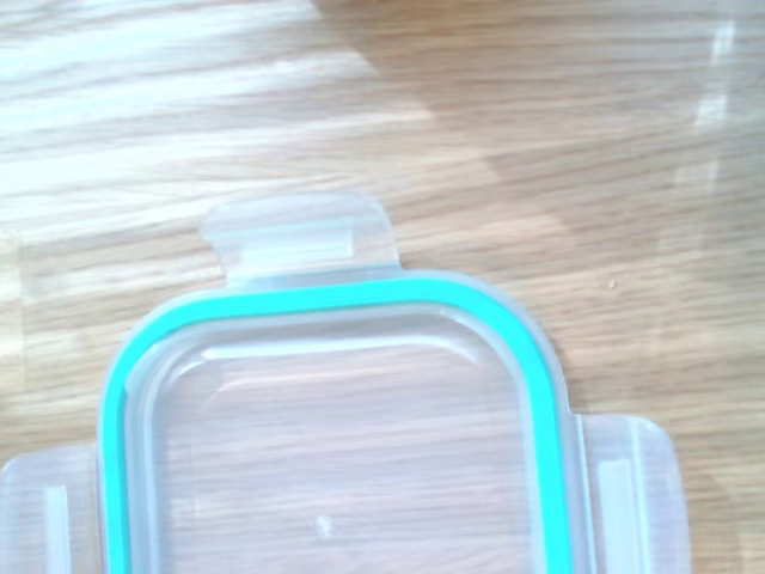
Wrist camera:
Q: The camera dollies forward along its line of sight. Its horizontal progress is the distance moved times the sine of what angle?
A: Roughly 11 deg
